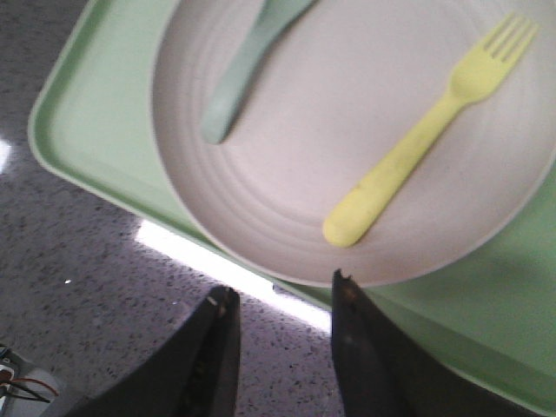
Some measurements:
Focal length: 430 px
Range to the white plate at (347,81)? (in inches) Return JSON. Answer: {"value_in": 10.2}
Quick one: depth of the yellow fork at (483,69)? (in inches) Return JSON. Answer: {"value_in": 9.6}
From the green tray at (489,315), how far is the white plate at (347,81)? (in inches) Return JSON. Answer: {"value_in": 6.1}
